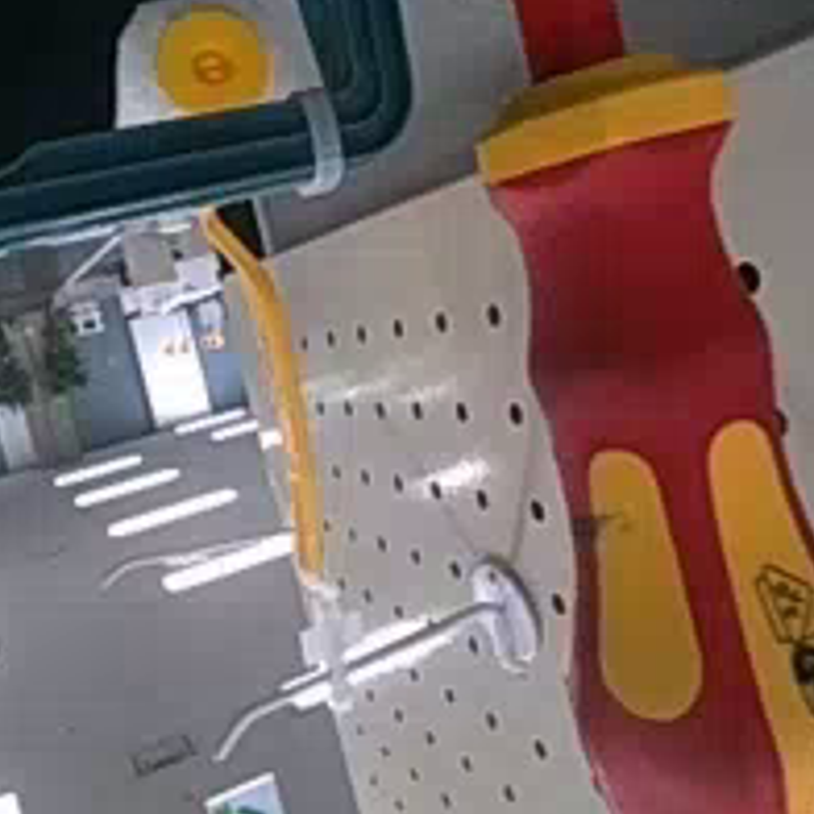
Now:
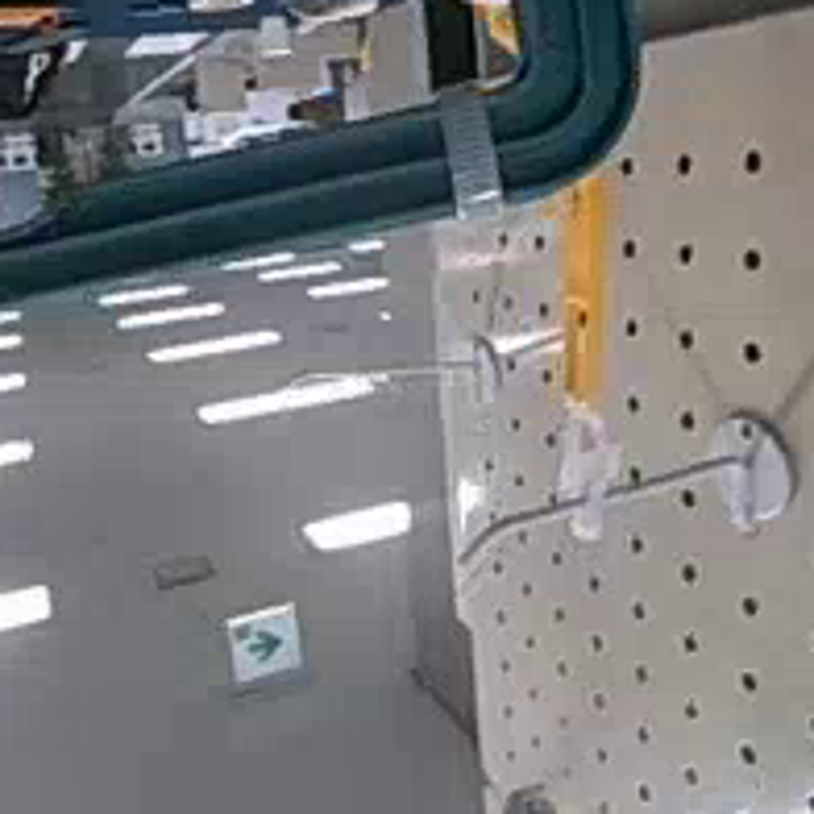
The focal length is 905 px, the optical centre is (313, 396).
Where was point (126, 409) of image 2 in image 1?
[88, 588]
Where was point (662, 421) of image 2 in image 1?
[437, 571]
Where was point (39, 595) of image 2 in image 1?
[8, 804]
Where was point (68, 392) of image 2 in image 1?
[29, 580]
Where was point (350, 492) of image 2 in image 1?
hidden
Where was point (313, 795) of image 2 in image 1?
out of view
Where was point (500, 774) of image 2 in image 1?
out of view
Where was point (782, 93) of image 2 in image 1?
[446, 261]
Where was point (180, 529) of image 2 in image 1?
[154, 708]
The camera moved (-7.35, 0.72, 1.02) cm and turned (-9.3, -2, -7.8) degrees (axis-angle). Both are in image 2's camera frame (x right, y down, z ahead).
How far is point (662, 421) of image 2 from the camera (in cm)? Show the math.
In image 1: (437, 571)
Lens distortion: small
Without the rotation = (437, 571) rotated by (9.3, 2, 7.8) degrees = (452, 440)
Parallax in x = 452 - 662 = -210 px
Pixels from centre = 452 - 313 = 139 px
Depth = (focal length × move right - pixels from centre × move ahead) / parallax = (905 × (-7.35) - 139 × 1.02) / (-210) = (-6651.75 - 141.78) / (-210) = -6793.53 / (-210) = 32.4 cm
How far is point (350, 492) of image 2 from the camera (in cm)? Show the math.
In image 1: hidden, so can't triangulate
Estimated depth ≈ 362.4 cm
